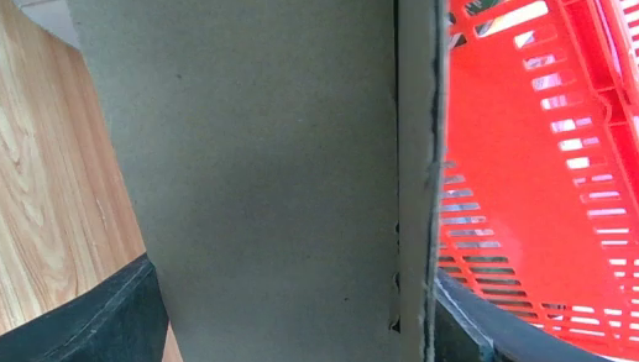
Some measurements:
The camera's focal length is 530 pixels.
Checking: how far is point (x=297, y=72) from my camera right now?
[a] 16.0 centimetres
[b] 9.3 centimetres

b

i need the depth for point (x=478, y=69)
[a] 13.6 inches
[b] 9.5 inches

a

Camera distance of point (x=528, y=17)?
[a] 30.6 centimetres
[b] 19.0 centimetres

a

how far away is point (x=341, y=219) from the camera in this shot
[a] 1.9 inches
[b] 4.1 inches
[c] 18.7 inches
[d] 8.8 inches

b

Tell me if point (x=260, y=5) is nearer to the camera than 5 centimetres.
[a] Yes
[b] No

b

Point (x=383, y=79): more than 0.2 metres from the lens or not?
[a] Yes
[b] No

b

